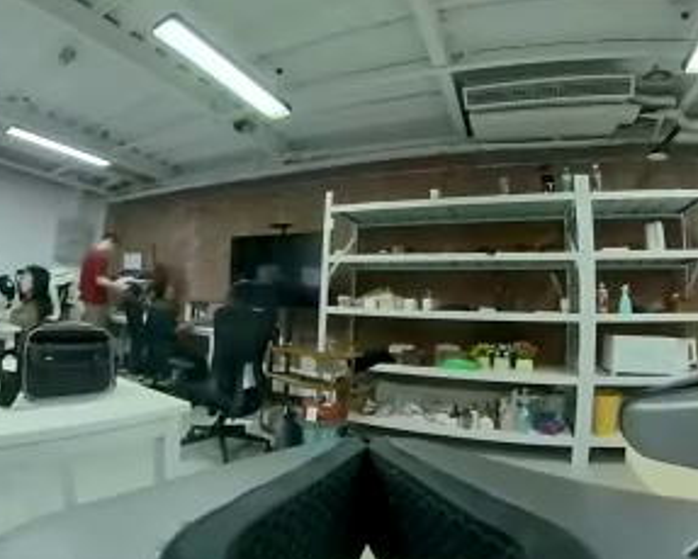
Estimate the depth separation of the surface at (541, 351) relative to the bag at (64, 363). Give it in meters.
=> 2.0 meters
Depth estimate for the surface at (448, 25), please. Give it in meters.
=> 2.0 meters
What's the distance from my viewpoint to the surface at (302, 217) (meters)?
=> 3.8 meters
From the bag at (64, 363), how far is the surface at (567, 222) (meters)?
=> 3.1 meters
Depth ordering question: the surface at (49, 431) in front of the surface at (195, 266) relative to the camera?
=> Yes
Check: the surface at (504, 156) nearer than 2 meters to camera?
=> No
